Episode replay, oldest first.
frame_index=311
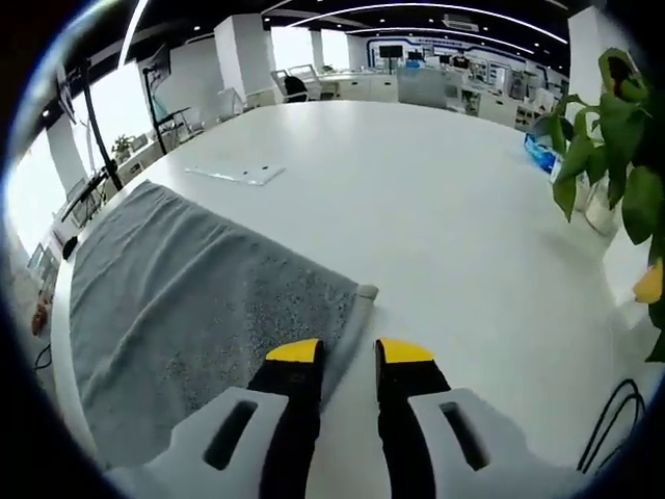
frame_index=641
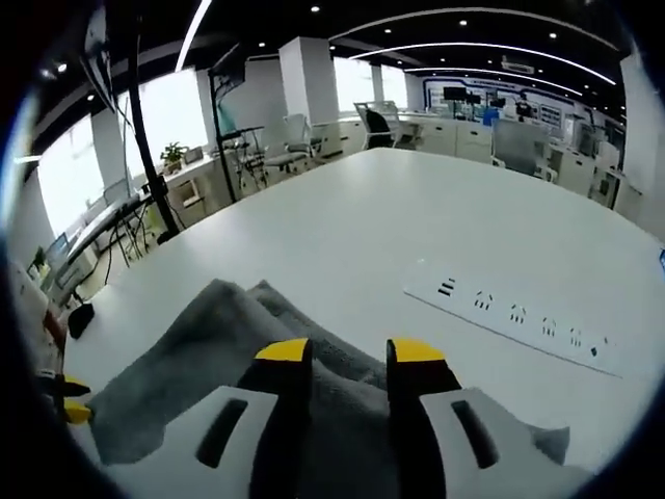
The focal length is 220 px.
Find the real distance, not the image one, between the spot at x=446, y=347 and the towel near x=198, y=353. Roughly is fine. 0.22 m
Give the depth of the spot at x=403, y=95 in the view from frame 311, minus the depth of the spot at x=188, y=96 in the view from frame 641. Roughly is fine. -1.08 m
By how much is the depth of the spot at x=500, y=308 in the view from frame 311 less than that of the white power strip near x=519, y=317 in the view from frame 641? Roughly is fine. 0.03 m
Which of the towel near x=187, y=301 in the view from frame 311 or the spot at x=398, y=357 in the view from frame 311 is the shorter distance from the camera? the spot at x=398, y=357 in the view from frame 311
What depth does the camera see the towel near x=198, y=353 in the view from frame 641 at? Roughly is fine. 0.15 m
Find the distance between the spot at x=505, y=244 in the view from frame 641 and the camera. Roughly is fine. 0.24 m
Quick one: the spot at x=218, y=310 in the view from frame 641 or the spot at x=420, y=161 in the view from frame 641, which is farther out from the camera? the spot at x=420, y=161 in the view from frame 641
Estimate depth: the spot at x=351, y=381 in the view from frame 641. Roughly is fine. 0.13 m
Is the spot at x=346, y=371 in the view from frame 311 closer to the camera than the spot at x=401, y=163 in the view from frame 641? yes
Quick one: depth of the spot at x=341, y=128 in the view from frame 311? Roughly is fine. 0.42 m
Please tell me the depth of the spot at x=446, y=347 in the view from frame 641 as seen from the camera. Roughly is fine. 0.15 m
